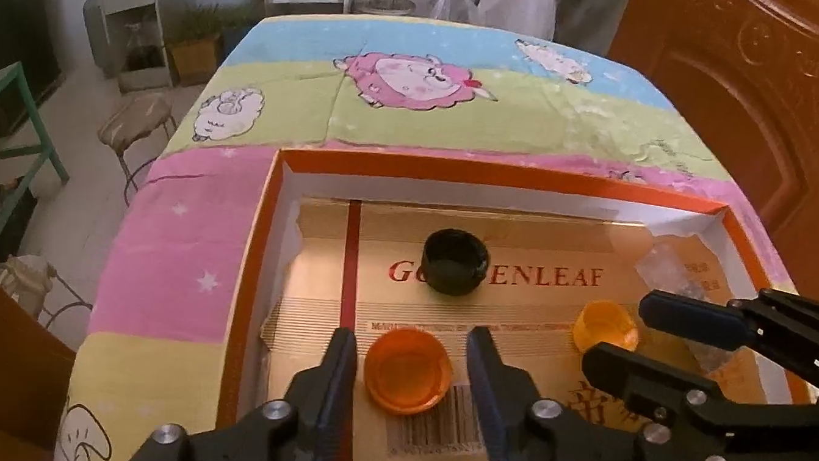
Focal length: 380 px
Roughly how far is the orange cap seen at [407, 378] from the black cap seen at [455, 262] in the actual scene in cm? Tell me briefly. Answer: roughly 6.0 cm
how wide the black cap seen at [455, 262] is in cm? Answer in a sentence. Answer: I'd say 3.0 cm.
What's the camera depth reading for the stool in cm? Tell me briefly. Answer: About 79.1 cm.
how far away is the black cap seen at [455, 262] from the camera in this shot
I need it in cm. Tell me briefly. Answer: About 16.7 cm from the camera.
